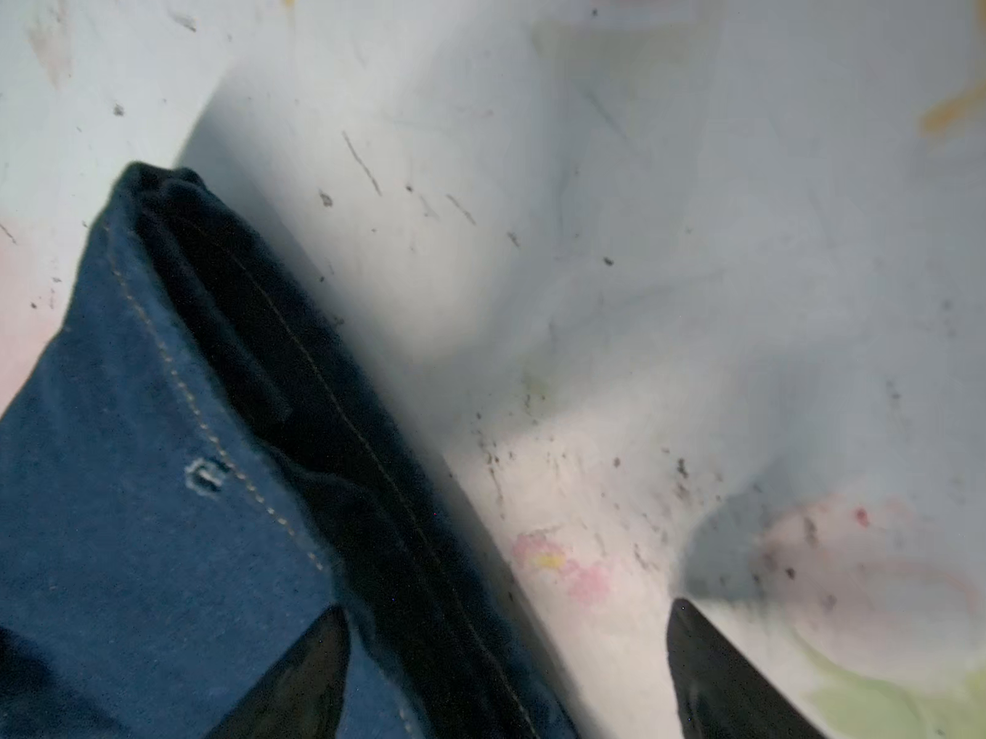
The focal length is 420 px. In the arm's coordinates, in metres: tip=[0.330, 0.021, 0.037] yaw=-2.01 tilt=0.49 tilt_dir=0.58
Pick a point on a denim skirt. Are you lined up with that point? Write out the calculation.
Denim skirt: pixel (92, 543)
Spot straight below the gripper: (532, 559)
Gap right in the image ≈ -0.145 m
Gap up in the image ≈ -0.011 m, after correcting for the viewing angle (in raw pixels, the point is above the landing spot)
Image right, in the arm's axes = (cos(yaw), sin(yaw)) = (cos(-2.01), sin(-2.01)) = (-0.425, -0.905)
Image up, in the arm's axes = (-sin(yaw), cos(yaw)) = (0.905, -0.425)
Move = gap right * image right + gap up * image up = -0.145 * (-0.425, -0.905) + (-0.011) * (0.905, -0.425) = (0.052, 0.136) m
New position = tip + move = (0.330, 0.021) + (0.052, 0.136) = (0.382, 0.157) m
Length of the move = sqrt(0.052^2 + 0.136^2) = 0.146 m
Lined up (within 0.02 m)? 0.146 >= 0.02, so no
